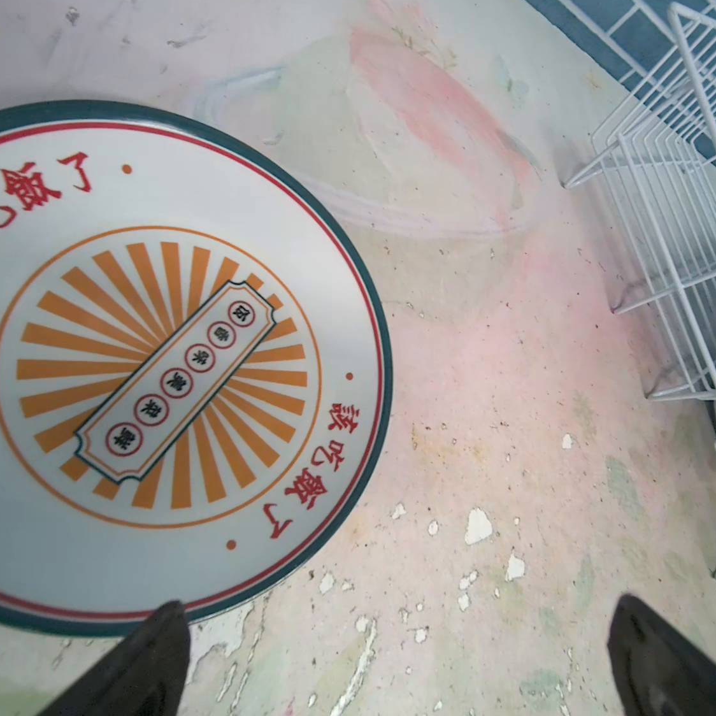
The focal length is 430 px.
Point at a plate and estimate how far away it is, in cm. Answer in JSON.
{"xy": [97, 377], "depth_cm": 15.4}
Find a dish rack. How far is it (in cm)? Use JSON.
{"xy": [678, 128], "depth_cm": 54.3}
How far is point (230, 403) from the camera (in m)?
0.17
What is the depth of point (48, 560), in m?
0.13
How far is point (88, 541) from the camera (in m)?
0.14
